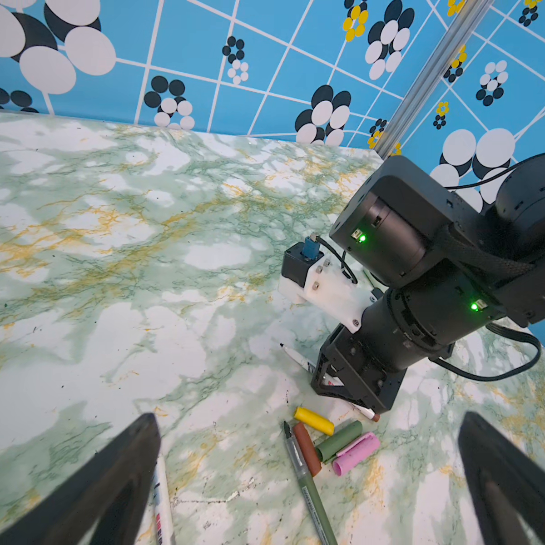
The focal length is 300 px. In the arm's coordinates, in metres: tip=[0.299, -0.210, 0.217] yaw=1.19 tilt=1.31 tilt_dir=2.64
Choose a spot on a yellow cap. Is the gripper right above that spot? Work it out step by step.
Yellow cap: at (304, 415)
Going straight down, the gripper lands at: (184, 526)
Error right in the picture ≈ 0.090 m
Error up in the picture ≈ 0.081 m
Picture right, in the arm's axes = (cos(yaw), sin(yaw)) = (cos(1.19), sin(1.19)) = (0.372, 0.928)
Picture up, in the arm's axes = (-sin(yaw), cos(yaw)) = (-0.928, 0.372)
Move = error right × picture right + error up × picture up = 0.090 × (0.372, 0.928) + 0.081 × (-0.928, 0.372) = (-0.042, 0.114) m
Goal = tip + move = (0.299, -0.210) + (-0.042, 0.114) = (0.257, -0.096) m
Length of the move = √((-0.042)² + 0.114²) = 0.121 m
Lined up (within 0.02 m)? 0.121 ≥ 0.02, so no
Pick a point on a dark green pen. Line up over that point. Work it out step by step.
Dark green pen: at (304, 479)
Going straight down, the gripper lands at: (184, 526)
Error right in the picture ≈ 0.092 m
Error up in the picture ≈ 0.032 m
Picture right, in the arm's axes = (cos(yaw), sin(yaw)) = (cos(1.19), sin(1.19)) = (0.372, 0.928)
Picture up, in the arm's axes = (-sin(yaw), cos(yaw)) = (-0.928, 0.372)
Move = error right × picture right + error up × picture up = 0.092 × (0.372, 0.928) + 0.032 × (-0.928, 0.372) = (0.005, 0.097) m
Goal = tip + move = (0.299, -0.210) + (0.005, 0.097) = (0.304, -0.113) m
Length of the move = √(0.005² + 0.097²) = 0.097 m
Lined up before moving (within 0.02 m)? 0.097 ≥ 0.02, so no
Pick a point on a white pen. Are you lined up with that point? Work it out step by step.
White pen: at (293, 353)
Going straight down, the gripper lands at: (184, 526)
Error right in the picture ≈ 0.077 m
Error up in the picture ≈ 0.141 m
Picture right, in the arm's axes = (cos(yaw), sin(yaw)) = (cos(1.19), sin(1.19)) = (0.372, 0.928)
Picture up, in the arm's axes = (-sin(yaw), cos(yaw)) = (-0.928, 0.372)
Move = error right × picture right + error up × picture up = 0.077 × (0.372, 0.928) + 0.141 × (-0.928, 0.372) = (-0.102, 0.124) m
Goal = tip + move = (0.299, -0.210) + (-0.102, 0.124) = (0.197, -0.086) m
Length of the move = √((-0.102)² + 0.124²) = 0.161 m
Lined up (within 0.02 m)? 0.161 ≥ 0.02, so no
